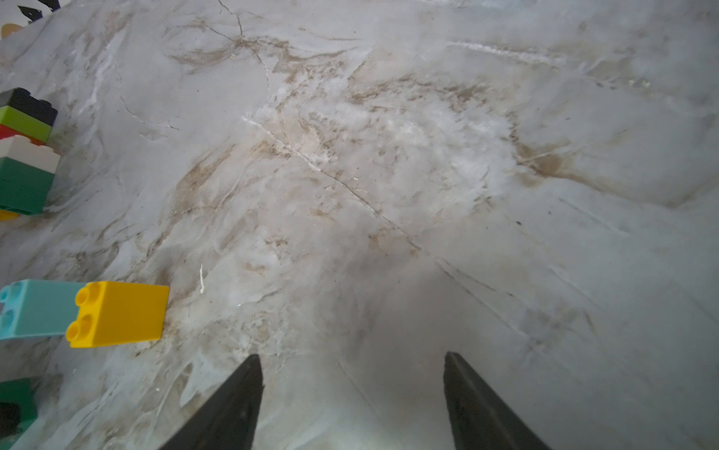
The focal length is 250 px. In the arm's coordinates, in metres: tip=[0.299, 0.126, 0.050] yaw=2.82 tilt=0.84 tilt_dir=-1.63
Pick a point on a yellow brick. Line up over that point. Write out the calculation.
Yellow brick: at (121, 316)
Where the gripper would land: (375, 355)
Error right in the picture ≈ -0.138 m
Error up in the picture ≈ 0.015 m
Picture right, in the arm's axes = (cos(yaw), sin(yaw)) = (cos(2.82), sin(2.82)) = (-0.949, 0.316)
Picture up, in the arm's axes = (-sin(yaw), cos(yaw)) = (-0.316, -0.949)
Move = error right × picture right + error up × picture up = -0.138 × (-0.949, 0.316) + 0.015 × (-0.316, -0.949) = (0.126, -0.058) m
Goal = tip + move = (0.299, 0.126) + (0.126, -0.058) = (0.425, 0.068) m
Length of the move = √(0.126² + (-0.058)²) = 0.139 m
Lined up before the move (within 0.02 m)? 0.139 ≥ 0.02, so no
